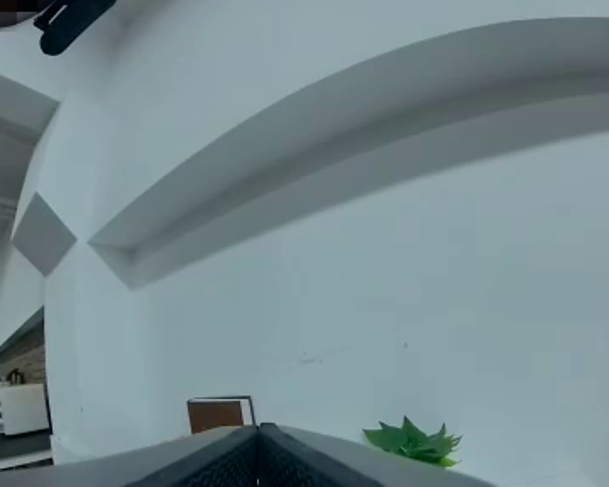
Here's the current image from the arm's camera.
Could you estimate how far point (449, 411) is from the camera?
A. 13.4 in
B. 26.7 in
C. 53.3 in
A
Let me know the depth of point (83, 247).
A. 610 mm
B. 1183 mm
A
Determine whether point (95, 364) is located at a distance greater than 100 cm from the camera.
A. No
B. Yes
A
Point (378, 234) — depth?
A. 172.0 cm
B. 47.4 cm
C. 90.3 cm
B
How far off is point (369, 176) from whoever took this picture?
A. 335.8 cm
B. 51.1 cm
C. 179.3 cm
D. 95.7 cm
B
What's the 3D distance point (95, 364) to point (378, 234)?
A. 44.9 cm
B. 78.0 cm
B
